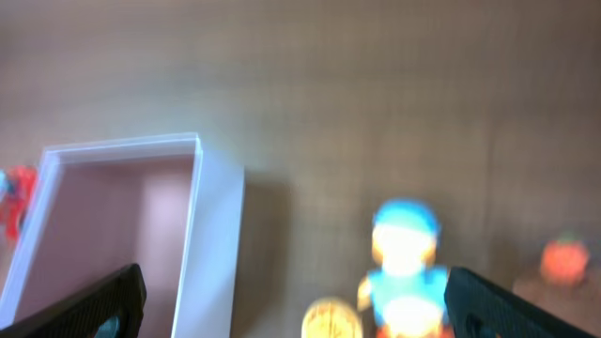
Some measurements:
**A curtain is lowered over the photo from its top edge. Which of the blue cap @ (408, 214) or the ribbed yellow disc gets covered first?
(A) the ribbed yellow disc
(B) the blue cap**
(B) the blue cap

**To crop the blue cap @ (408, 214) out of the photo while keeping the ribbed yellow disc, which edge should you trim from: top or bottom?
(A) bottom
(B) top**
(B) top

